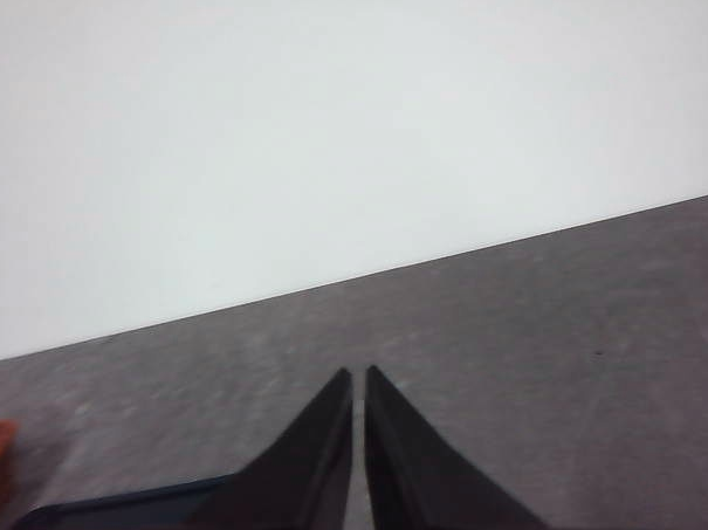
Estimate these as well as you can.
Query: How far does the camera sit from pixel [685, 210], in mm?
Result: It's roughly 702 millimeters from the lens.
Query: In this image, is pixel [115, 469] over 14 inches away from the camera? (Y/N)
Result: Y
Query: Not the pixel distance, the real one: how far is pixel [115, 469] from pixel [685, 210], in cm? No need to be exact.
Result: About 75 centimeters apart.
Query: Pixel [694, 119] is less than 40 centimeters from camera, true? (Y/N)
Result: N
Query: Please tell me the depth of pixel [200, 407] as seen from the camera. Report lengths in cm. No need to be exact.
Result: Maybe 59 centimeters.
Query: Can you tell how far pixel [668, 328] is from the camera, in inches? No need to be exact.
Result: The camera is 20 inches from pixel [668, 328].
